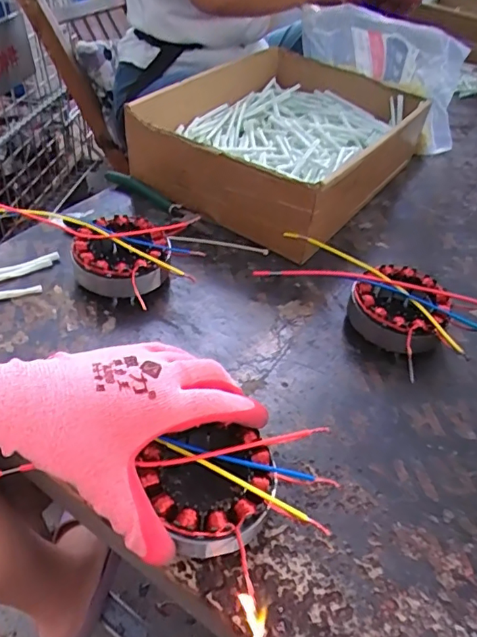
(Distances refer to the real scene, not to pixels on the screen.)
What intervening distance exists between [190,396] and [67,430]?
2.75 inches

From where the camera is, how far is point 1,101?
1.137 metres

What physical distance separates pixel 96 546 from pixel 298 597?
398 millimetres

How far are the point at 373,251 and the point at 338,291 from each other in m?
0.091

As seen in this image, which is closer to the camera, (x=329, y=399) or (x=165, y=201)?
(x=329, y=399)

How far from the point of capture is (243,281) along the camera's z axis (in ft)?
1.624

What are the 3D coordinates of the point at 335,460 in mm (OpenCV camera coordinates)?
(70, 102, 367)

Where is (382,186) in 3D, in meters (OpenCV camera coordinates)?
(0.183, -0.166, 0.648)

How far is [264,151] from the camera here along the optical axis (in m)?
0.603

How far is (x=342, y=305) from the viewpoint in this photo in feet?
1.584

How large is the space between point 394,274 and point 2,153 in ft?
3.051

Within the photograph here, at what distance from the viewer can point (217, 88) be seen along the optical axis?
0.636m

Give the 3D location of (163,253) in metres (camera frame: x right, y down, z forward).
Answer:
(-0.067, -0.058, 0.459)

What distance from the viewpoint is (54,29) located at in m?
1.064

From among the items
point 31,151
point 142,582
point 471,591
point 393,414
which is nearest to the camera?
point 471,591

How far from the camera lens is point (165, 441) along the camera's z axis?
0.320 meters

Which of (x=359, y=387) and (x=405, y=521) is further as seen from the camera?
(x=359, y=387)

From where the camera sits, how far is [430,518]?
0.342 m

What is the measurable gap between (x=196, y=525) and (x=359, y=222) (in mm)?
411

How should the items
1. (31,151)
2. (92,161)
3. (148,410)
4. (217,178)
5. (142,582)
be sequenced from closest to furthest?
(148,410), (217,178), (142,582), (31,151), (92,161)

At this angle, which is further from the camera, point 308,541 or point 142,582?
point 142,582

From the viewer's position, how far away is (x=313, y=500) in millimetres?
344

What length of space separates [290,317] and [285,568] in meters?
0.219
